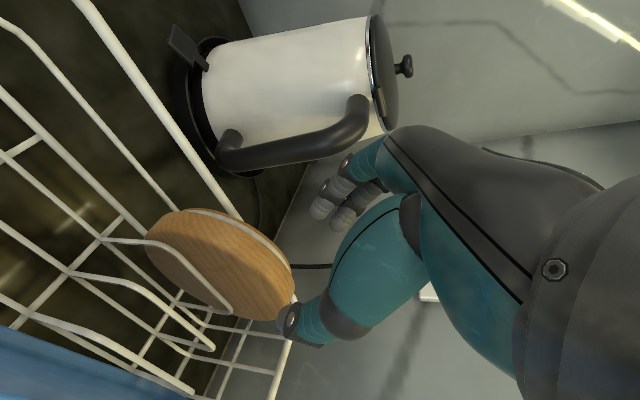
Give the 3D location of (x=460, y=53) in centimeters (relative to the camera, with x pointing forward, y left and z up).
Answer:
(42.2, -19.9, 20.7)

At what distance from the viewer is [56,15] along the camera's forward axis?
230 mm

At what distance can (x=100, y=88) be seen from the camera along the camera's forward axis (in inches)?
10.07

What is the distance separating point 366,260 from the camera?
9.2 centimetres

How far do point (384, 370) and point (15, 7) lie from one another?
0.417m

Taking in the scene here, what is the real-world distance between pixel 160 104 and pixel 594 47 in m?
0.509

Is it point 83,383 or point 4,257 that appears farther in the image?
point 4,257

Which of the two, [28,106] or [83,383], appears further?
[28,106]

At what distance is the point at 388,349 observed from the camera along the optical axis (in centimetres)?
30.5

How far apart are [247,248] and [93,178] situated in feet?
0.456

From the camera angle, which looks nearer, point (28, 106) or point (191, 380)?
point (28, 106)

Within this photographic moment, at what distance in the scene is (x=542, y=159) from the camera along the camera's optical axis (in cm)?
42.8

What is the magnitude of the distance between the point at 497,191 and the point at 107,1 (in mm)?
353

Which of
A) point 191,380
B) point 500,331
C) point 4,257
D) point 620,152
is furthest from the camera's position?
point 620,152

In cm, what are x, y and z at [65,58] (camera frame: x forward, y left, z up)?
(23.3, 20.0, 11.1)

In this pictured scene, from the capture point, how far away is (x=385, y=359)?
29.9 cm

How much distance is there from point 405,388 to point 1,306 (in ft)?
1.029

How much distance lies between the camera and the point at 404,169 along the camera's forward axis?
0.337 ft

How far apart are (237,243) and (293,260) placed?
26.7 cm

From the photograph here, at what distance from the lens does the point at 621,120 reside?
0.430 metres

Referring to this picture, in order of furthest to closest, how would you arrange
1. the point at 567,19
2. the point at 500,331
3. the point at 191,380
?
the point at 567,19, the point at 191,380, the point at 500,331

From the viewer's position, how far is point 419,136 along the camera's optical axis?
0.110m

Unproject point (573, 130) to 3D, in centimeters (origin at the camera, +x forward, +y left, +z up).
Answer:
(45.1, -38.4, 10.5)
